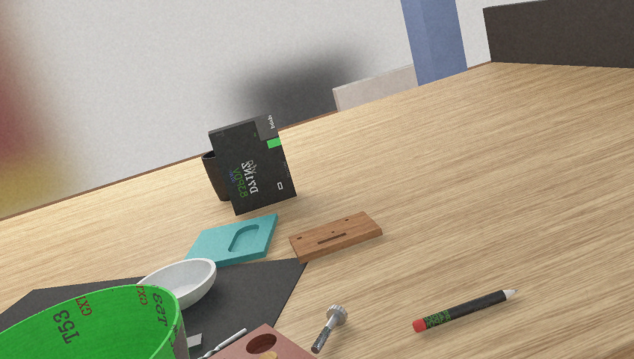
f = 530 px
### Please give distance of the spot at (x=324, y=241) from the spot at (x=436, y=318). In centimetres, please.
22.3 cm

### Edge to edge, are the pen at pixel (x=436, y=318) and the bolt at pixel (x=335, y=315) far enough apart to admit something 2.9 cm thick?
Yep

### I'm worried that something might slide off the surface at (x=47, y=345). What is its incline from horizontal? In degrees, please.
80°

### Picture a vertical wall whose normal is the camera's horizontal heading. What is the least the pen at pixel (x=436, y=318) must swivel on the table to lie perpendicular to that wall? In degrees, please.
83°

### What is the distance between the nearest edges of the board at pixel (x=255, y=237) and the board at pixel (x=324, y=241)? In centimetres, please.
2.9 cm

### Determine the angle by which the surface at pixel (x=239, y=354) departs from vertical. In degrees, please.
90°

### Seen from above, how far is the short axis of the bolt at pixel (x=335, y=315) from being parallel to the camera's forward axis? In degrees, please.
65°

